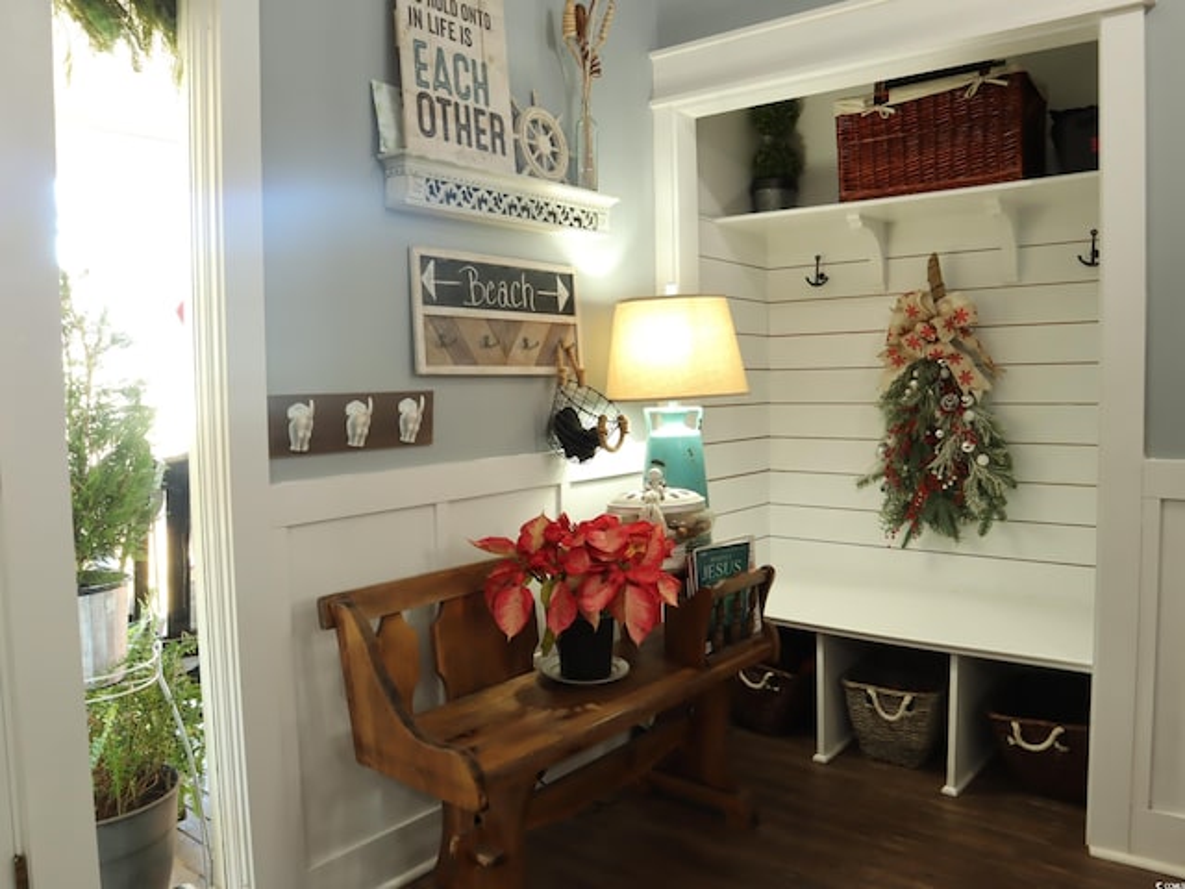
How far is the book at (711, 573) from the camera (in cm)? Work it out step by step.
Edges: (718, 543), (726, 646)
True span ~ 25.7 cm
Span in the image = sqrt((726 - 718)**2 + (646 - 543)**2) = 103 px
Focal length ~ 980 px
Distance from the camera = focal length * true span / span in the image = 980 * 25.7 / 103 = 244.5 cm
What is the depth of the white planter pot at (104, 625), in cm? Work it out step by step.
Edges: (103, 584), (103, 677)
True span ~ 20.1 cm
Span in the image = 677 - 584 = 93 px
Distance from the camera = focal length * true span / span in the image = 980 * 20.1 / 93 = 211.8 cm
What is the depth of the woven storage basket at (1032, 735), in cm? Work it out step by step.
Edges: (1038, 670), (1038, 794)
True span ~ 33.5 cm
Span in the image = 794 - 670 = 124 px
Distance from the camera = focal length * true span / span in the image = 980 * 33.5 / 124 = 264.8 cm
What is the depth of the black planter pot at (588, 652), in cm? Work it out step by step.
Edges: (581, 614), (581, 682)
True span ~ 14.9 cm
Span in the image = 682 - 614 = 68 px
Distance from the camera = focal length * true span / span in the image = 980 * 14.9 / 68 = 214.7 cm
